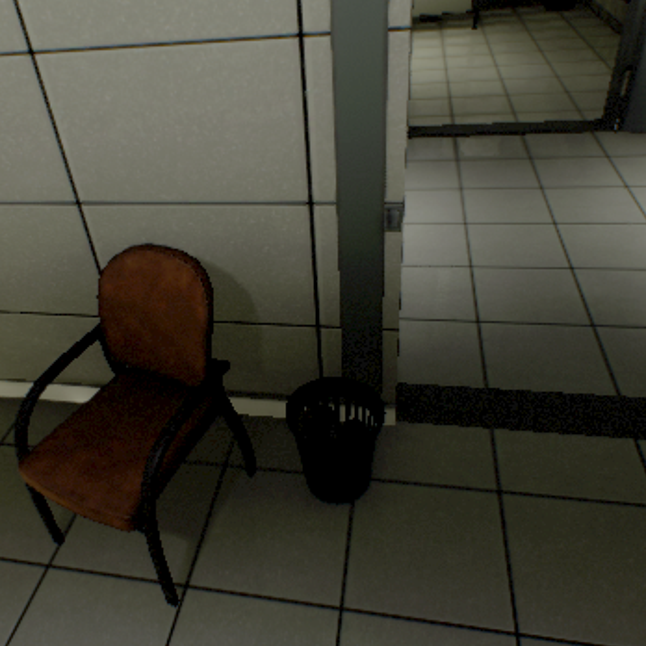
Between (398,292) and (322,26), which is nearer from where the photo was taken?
(322,26)

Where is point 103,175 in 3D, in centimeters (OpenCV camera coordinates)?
(-74, -49, 192)

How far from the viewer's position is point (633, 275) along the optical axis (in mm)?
3206

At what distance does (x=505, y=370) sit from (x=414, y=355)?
39 centimetres

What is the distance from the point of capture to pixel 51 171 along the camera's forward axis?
6.33 feet

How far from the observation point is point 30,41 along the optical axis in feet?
5.51

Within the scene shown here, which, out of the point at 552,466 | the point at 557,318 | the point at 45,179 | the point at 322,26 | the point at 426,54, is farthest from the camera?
the point at 426,54

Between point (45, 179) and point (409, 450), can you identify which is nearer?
point (45, 179)

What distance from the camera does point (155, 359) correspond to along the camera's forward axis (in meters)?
1.94

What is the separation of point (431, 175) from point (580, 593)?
3.10 meters

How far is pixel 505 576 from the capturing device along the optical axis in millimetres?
1904

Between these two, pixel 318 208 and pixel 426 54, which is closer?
pixel 318 208

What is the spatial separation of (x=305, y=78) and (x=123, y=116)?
580 mm

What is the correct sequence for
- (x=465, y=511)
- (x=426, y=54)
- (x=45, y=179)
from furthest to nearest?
1. (x=426, y=54)
2. (x=465, y=511)
3. (x=45, y=179)

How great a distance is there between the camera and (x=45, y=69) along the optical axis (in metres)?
1.73

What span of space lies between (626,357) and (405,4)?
185cm

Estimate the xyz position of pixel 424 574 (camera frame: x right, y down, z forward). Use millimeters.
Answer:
(307, 793, 1911)

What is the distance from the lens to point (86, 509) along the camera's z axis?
63.5 inches

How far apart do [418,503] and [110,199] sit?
1501mm

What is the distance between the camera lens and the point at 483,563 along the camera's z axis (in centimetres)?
194

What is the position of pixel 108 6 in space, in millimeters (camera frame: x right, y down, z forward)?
(-603, -881, 1604)

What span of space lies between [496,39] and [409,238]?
4.93 meters

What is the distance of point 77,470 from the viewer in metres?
1.69
